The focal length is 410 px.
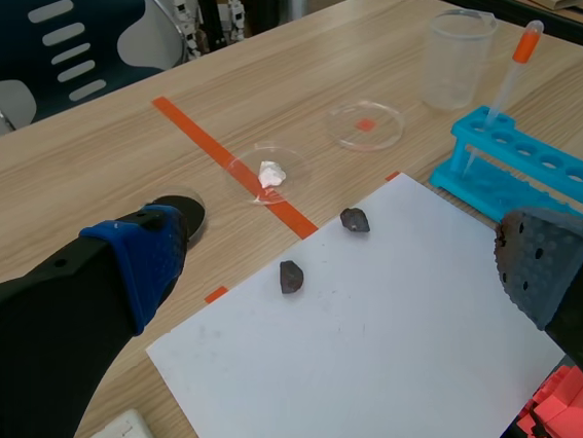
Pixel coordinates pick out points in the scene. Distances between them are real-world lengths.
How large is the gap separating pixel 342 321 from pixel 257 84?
0.377 m

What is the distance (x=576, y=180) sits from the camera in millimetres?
310

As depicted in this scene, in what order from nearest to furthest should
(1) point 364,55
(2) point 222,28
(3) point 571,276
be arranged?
(3) point 571,276
(1) point 364,55
(2) point 222,28

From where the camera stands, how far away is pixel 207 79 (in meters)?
0.585

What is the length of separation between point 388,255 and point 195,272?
0.555ft

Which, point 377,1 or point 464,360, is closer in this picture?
point 464,360

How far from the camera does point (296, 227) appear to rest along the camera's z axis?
0.383m

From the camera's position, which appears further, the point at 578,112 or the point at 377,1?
the point at 377,1

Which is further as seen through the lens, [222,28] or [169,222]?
[222,28]

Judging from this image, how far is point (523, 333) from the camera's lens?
29.6cm

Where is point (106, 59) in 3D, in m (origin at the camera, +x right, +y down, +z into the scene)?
(-0.521, -0.451, 1.158)

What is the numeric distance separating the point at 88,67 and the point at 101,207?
0.905 m

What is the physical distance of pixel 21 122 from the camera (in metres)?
1.173

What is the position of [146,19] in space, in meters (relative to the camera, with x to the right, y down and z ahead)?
(-0.628, -0.868, 1.776)

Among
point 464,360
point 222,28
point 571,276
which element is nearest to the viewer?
point 571,276

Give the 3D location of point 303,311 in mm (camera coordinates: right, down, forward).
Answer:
(10, 74, 322)

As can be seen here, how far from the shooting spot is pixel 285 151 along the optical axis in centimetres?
46.2

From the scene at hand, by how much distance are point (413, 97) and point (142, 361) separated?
438 mm

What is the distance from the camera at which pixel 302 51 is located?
625mm

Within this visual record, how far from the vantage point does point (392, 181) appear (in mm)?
416

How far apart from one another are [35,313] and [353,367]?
0.838ft

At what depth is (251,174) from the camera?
17.25 inches

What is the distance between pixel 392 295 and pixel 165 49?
1.970 meters
